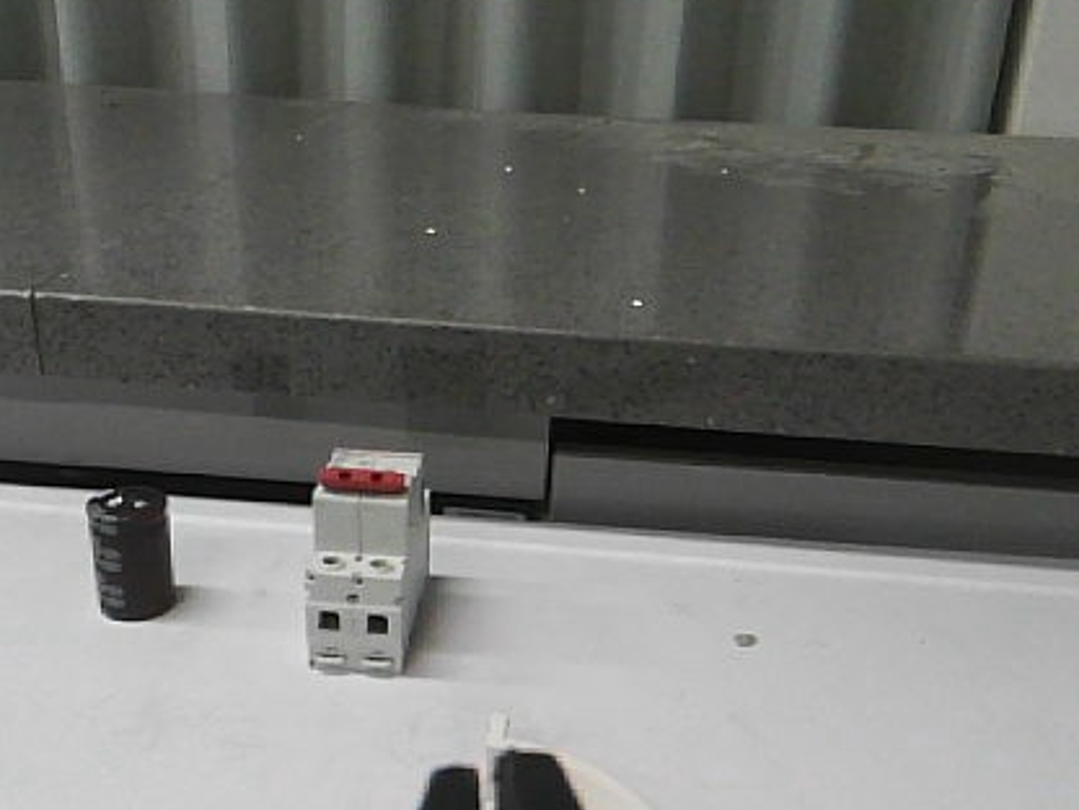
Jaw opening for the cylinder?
Around 28 mm.
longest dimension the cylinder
Around 53 mm.
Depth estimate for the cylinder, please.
Around 492 mm.
